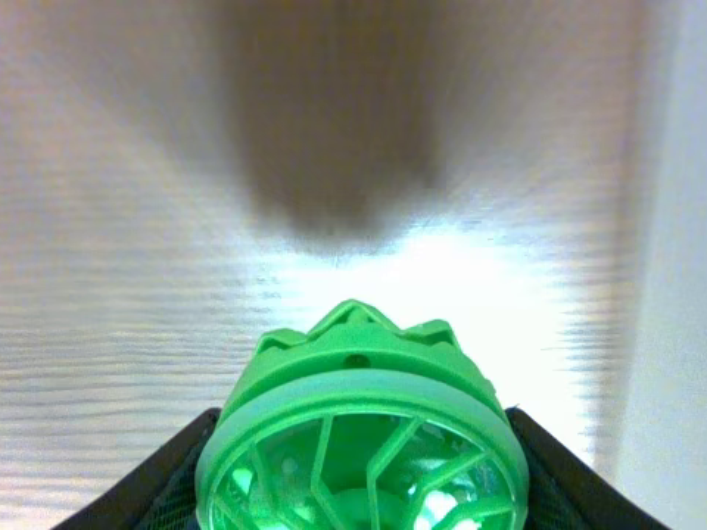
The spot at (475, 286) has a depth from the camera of 14.1 cm.
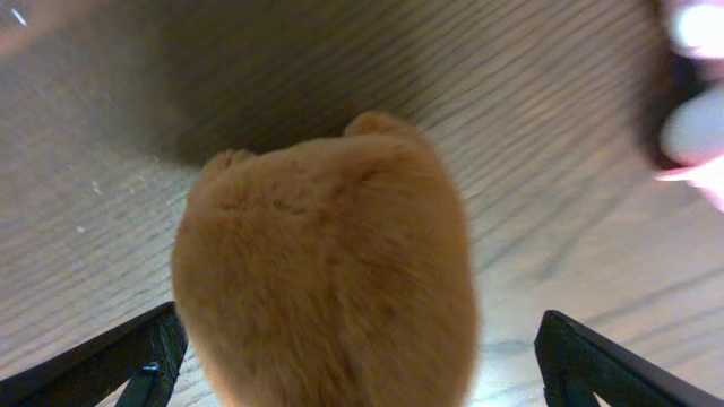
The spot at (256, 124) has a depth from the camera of 13.4 cm.
